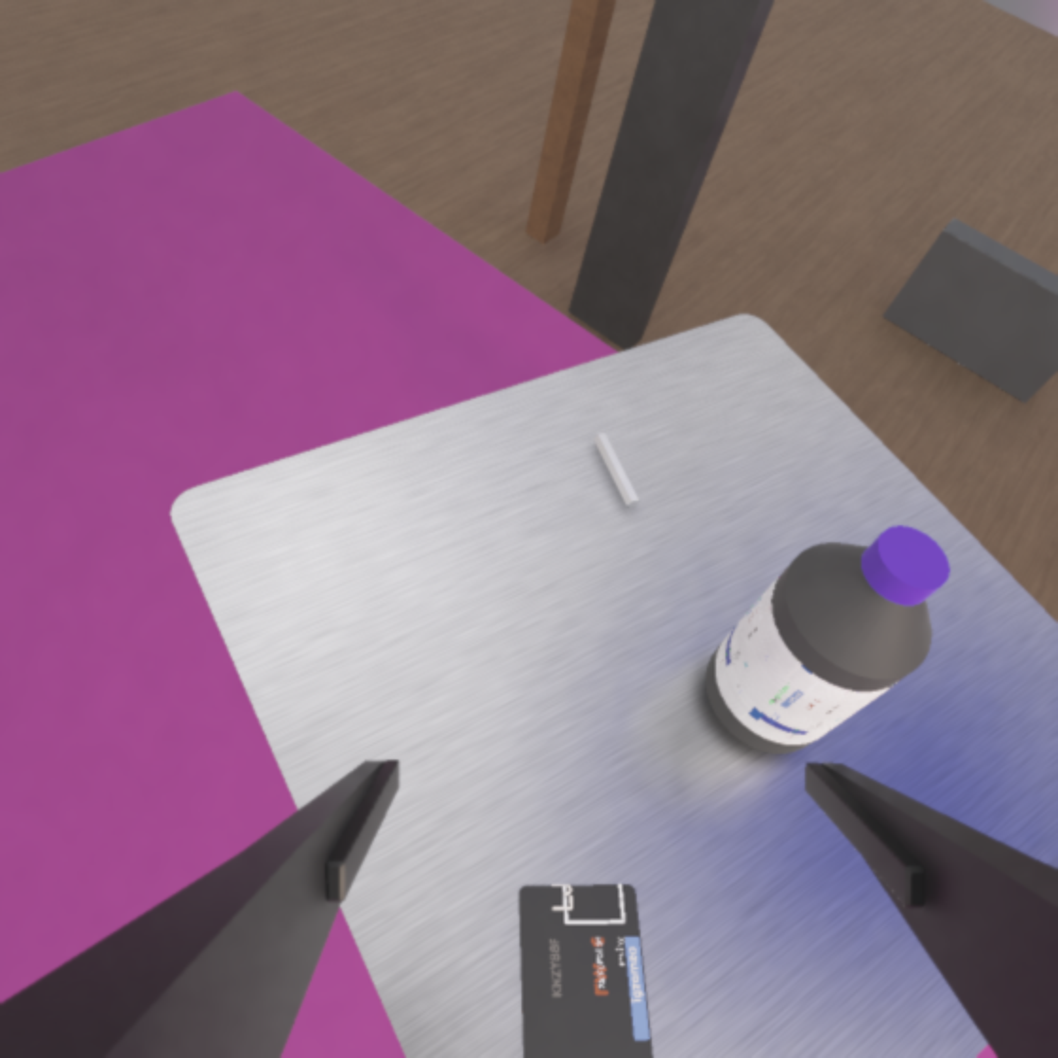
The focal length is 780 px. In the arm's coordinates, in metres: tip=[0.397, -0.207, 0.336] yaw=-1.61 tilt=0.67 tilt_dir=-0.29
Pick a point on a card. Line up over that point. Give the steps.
Card: at (582, 972)
Where the gripper would land if lowered straight down: (459, 942)
Offset right in the picture ≈ 0.053 m
Offset up in the picture ≈ -0.010 m
Picture right, in the arm's axes = (cos(yaw), sin(yaw)) = (cos(-1.61), sin(-1.61)) = (-0.039, -0.999)
Picture up, in the arm's axes = (-sin(yaw), cos(yaw)) = (0.999, -0.039)
Move = offset right × picture right + offset up × picture up = 0.053 × (-0.039, -0.999) + (-0.010) × (0.999, -0.039) = (-0.012, -0.053) m
Target = tip + move = (0.397, -0.207) + (-0.012, -0.053) = (0.385, -0.260) m
Length of the move = √((-0.012)² + (-0.053)²) = 0.054 m
Lined up before the move (within 0.02 m)? 0.054 ≥ 0.02, so no
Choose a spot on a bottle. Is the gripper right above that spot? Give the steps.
Bottle: at (826, 639)
Where the gripper would land if lowered straight down: (459, 942)
Offset right in the picture ≈ 0.136 m
Offset up in the picture ≈ 0.106 m
Picture right, in the arm's axes = (cos(yaw), sin(yaw)) = (cos(-1.61), sin(-1.61)) = (-0.039, -0.999)
Picture up, in the arm's axes = (-sin(yaw), cos(yaw)) = (0.999, -0.039)
Move = offset right × picture right + offset up × picture up = 0.136 × (-0.039, -0.999) + 0.106 × (0.999, -0.039) = (0.101, -0.140) m
Target = tip + move = (0.397, -0.207) + (0.101, -0.140) = (0.498, -0.347) m
Length of the move = √(0.101² + (-0.140)²) = 0.173 m
Lined up (within 0.02 m)? 0.173 ≥ 0.02, so no
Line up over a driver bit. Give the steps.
Driver bit: at (616, 469)
Where the gripper would land if lowered straight down: (459, 942)
Offset right in the picture ≈ 0.080 m
Offset up in the picture ≈ 0.262 m
Picture right, in the arm's axes = (cos(yaw), sin(yaw)) = (cos(-1.61), sin(-1.61)) = (-0.039, -0.999)
Picture up, in the arm's axes = (-sin(yaw), cos(yaw)) = (0.999, -0.039)
Move = offset right × picture right + offset up × picture up = 0.080 × (-0.039, -0.999) + 0.262 × (0.999, -0.039) = (0.259, -0.090) m
Target = tip + move = (0.397, -0.207) + (0.259, -0.090) = (0.656, -0.297) m
Length of the move = √(0.259² + (-0.090)²) = 0.274 m
Lined up before the move (within 0.02 m)? 0.274 ≥ 0.02, so no
